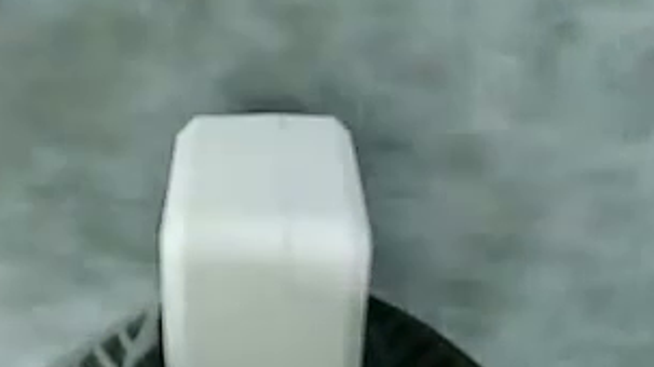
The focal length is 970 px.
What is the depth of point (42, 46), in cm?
12.4
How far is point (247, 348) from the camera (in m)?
0.107
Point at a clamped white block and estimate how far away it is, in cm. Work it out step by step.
Pixel: (260, 251)
Edges: (162, 340), (363, 340)
Size in pixels = 363 - 162 = 201 px
True size ~ 2.2 cm
Distance = focal length * true size / size in pixels = 970 * 2.2 / 201 = 10.6 cm
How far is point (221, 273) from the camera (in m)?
0.103
